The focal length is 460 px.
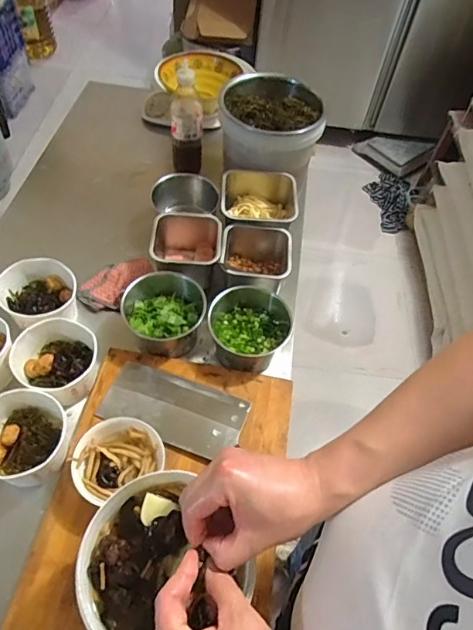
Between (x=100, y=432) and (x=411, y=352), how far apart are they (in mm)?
1523

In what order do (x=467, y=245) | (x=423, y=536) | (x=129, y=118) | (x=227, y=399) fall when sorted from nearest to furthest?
(x=423, y=536), (x=227, y=399), (x=129, y=118), (x=467, y=245)

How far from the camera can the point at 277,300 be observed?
2.610 feet

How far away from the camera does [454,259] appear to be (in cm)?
180.8

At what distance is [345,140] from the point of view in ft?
8.257

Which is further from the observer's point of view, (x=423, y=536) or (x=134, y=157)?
(x=134, y=157)

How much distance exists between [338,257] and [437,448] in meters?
1.828

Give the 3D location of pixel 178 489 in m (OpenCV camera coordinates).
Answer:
(-0.065, 0.195, 0.517)

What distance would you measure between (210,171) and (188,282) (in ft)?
1.633

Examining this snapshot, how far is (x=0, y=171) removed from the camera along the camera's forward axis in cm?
192.7

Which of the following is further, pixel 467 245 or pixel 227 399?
pixel 467 245

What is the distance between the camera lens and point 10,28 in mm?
2172

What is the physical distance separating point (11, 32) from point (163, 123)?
5.334 ft

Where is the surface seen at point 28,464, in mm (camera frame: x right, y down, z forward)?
(-275, 197, 613)

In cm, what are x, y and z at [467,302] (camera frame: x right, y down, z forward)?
(83.0, -4.6, 166.5)

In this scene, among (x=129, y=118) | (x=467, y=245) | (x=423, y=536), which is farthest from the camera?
(x=467, y=245)

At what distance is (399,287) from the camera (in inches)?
80.60

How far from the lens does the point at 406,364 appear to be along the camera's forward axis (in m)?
1.823

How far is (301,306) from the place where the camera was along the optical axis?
2.200 metres

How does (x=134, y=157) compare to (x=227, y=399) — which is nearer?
(x=227, y=399)

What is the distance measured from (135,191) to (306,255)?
1259 mm

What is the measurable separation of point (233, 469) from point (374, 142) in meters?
2.454

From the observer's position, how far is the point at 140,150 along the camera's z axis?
131.9 cm
